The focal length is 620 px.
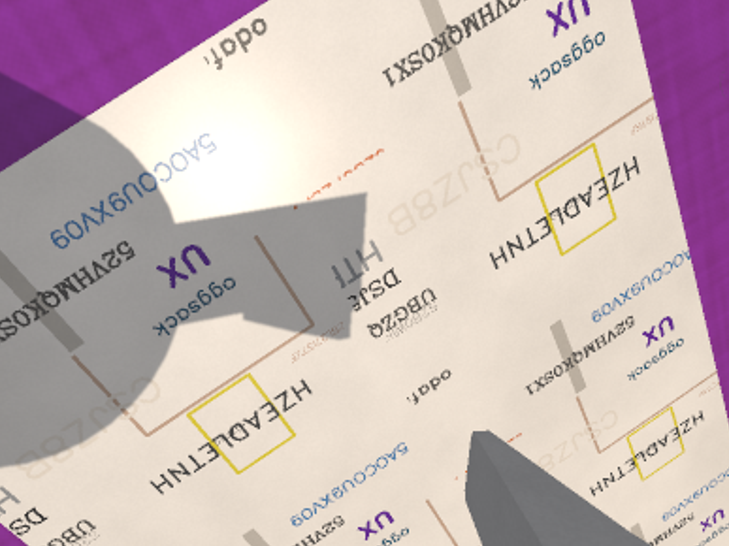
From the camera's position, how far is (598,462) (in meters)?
0.24

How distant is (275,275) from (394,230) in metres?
0.03

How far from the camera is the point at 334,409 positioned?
0.592ft

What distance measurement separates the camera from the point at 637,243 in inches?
7.92

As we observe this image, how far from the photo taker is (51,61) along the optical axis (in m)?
0.12

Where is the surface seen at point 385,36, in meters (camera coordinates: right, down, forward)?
(0.005, -0.055, 0.143)

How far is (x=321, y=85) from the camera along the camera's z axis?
0.14 meters

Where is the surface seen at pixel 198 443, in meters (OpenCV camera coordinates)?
(-0.046, 0.047, 0.167)

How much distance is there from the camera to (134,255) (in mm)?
139

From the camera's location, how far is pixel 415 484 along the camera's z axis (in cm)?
20.6

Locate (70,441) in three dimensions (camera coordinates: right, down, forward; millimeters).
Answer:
(-75, 43, 151)

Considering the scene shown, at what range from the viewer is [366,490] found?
198mm

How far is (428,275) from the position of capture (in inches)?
6.88
